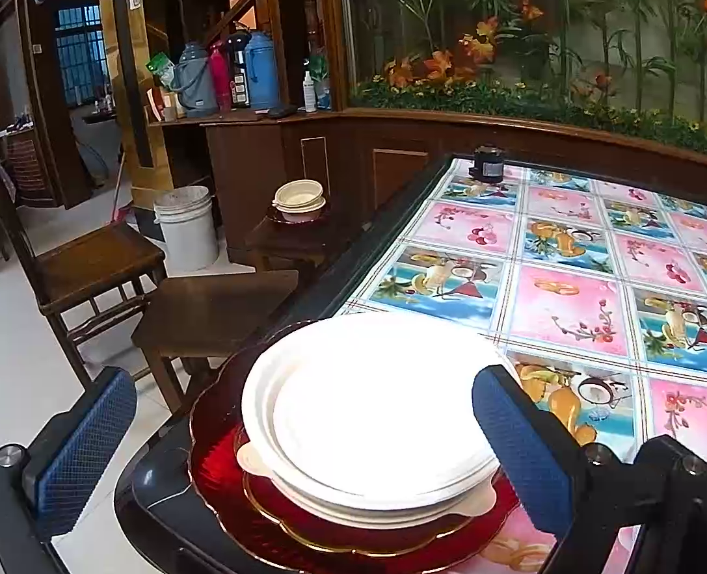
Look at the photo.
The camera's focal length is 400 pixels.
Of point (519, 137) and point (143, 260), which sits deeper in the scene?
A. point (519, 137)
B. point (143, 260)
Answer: A
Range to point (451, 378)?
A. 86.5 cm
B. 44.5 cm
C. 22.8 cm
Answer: C
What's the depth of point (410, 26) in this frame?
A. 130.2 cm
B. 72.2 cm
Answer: A
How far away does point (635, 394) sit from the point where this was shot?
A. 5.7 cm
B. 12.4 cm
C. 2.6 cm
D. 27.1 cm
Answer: D
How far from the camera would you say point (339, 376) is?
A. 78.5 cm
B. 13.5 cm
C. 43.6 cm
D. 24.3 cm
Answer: D
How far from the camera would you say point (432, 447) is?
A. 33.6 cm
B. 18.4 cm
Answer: B
